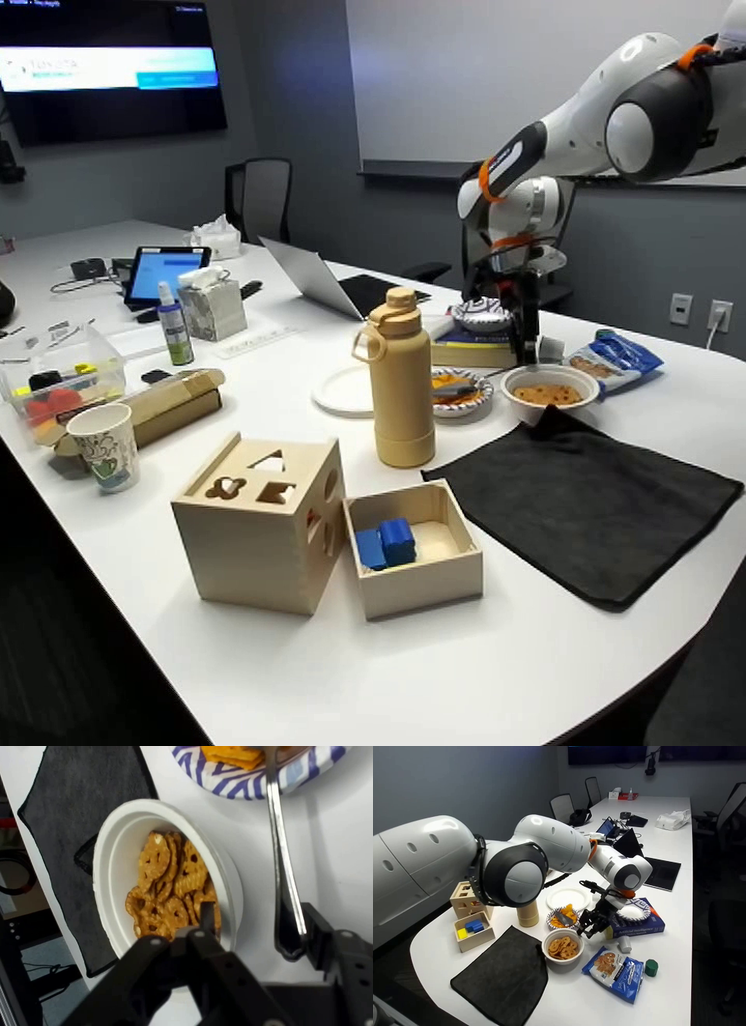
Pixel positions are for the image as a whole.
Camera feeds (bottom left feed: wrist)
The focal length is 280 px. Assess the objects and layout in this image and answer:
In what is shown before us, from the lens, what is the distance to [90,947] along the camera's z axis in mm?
439

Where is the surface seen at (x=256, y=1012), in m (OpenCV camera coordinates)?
(0.018, 0.032, 0.072)

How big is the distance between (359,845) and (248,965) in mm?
127

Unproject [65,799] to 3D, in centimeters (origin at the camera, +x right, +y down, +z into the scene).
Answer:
(-16.1, -11.6, 39.3)

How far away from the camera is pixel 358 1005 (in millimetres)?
73

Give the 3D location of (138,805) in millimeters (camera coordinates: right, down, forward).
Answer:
(-34, -57, 203)

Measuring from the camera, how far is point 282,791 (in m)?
0.152

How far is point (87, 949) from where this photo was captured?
1.473 feet

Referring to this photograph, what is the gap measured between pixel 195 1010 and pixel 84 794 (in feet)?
0.932

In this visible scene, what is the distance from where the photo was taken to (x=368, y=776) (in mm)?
151

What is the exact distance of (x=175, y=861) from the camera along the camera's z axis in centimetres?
21.8

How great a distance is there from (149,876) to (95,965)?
26.4cm

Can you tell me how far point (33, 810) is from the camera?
475 millimetres

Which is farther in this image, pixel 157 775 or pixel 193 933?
pixel 157 775

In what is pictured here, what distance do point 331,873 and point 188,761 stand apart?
118 millimetres

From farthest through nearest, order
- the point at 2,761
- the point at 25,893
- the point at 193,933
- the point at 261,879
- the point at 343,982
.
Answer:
the point at 25,893 > the point at 2,761 > the point at 261,879 > the point at 193,933 > the point at 343,982

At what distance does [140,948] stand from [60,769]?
357 millimetres

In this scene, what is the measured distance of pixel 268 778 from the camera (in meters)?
0.149

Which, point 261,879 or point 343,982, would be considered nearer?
point 343,982

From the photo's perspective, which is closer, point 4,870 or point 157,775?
point 157,775

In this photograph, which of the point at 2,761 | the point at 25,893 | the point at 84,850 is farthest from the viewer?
the point at 25,893

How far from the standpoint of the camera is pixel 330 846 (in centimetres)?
17.2

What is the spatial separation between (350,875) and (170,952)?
4.77 inches
